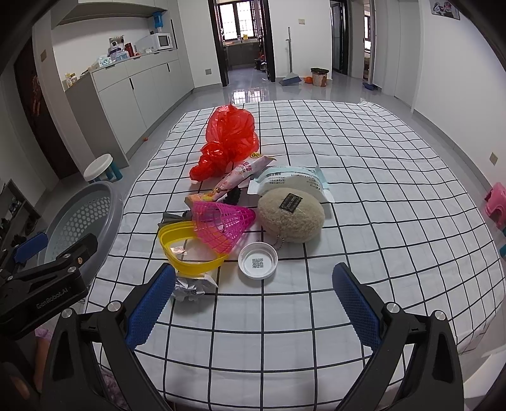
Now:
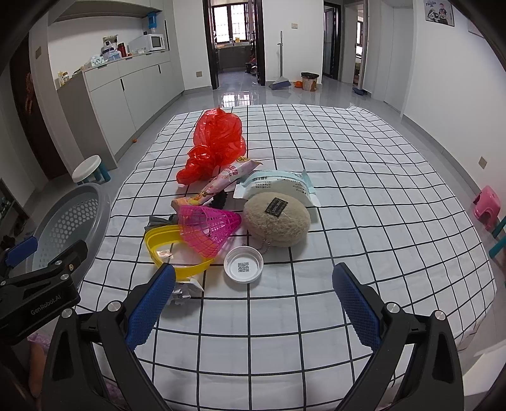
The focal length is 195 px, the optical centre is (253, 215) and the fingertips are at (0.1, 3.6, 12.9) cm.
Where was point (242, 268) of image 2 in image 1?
[257, 264]
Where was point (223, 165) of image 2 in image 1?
[236, 161]
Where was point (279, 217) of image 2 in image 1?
[293, 212]
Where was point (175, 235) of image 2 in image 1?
[189, 231]
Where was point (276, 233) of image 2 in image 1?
[291, 229]
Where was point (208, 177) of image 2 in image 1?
[221, 174]
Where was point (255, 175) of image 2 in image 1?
[269, 171]
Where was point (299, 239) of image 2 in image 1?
[314, 235]
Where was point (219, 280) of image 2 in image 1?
[233, 276]
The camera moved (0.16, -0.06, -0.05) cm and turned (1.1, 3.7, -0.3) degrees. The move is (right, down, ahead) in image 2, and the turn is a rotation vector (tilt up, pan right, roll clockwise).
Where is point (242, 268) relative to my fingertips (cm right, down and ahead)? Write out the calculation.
In image 1: (257, 264)
Lens distortion: small
Corrected for the turn = (257, 264) rotated by (-1.1, -3.7, 0.3) degrees = (244, 268)
Disparity in x = 244 - 242 = 2 px, too small to triangulate
Estimated depth ~ 20.3 cm
Right of the camera = (x - centre x) * depth / focal length = (242 - 253) * 20.3 / 195 = -1.1 cm
Down from the camera = (y - centre y) * depth / focal length = (268 - 215) * 20.3 / 195 = 5.5 cm
From the fingertips = (right, down, depth) - fingertips = (-1.1, 5.5, 20.3) - (0.1, 3.6, 12.9) = (-1.2, 1.9, 7.4) cm
Between the fingers? no
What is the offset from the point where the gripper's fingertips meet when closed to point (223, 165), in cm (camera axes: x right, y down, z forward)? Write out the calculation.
In image 1: (236, 161)
Lens distortion: small
Corrected for the turn = (236, 161) rotated by (-1.1, -3.7, 0.3) degrees = (224, 164)
Disparity in x = 224 - 223 = 1 px, too small to triangulate
Estimated depth ~ 30.7 cm
Right of the camera ~ -5.0 cm
Down from the camera ~ -8.2 cm
From the fingertips = (right, down, depth) - fingertips = (-5.0, -8.2, 30.7) - (0.1, 3.6, 12.9) = (-5.1, -11.8, 17.8) cm
Between the fingers? no
